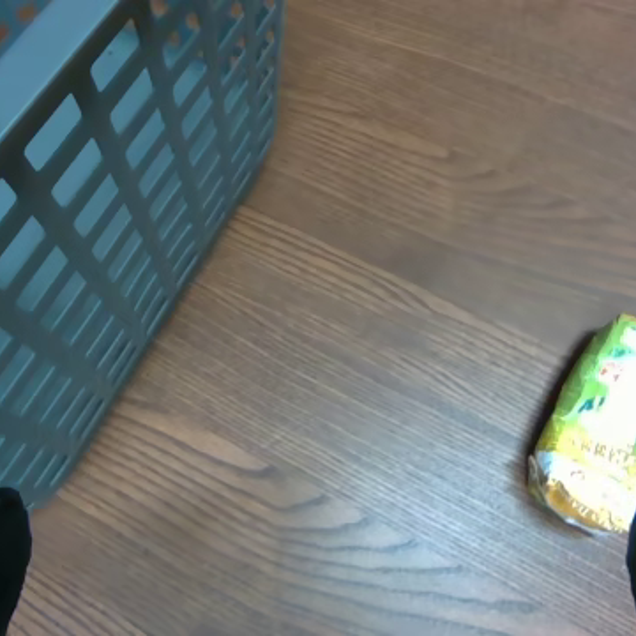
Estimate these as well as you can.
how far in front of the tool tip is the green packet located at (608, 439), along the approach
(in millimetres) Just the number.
209

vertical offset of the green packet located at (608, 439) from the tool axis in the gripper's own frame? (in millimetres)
145 down

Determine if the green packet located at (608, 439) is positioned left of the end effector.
nope

